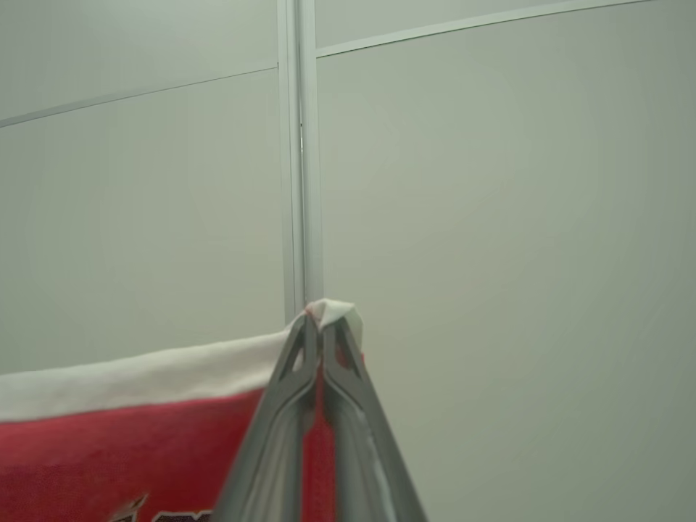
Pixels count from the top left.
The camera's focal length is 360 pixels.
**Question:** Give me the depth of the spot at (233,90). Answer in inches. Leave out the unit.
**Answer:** 28.1

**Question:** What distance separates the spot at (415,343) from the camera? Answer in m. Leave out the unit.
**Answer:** 0.580

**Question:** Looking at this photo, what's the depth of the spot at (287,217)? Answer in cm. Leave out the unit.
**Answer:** 65.6

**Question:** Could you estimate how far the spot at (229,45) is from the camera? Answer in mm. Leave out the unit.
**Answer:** 729

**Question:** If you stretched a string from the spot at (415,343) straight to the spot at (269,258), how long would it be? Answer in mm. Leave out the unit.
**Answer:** 296

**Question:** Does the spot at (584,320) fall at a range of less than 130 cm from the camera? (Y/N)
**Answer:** Y

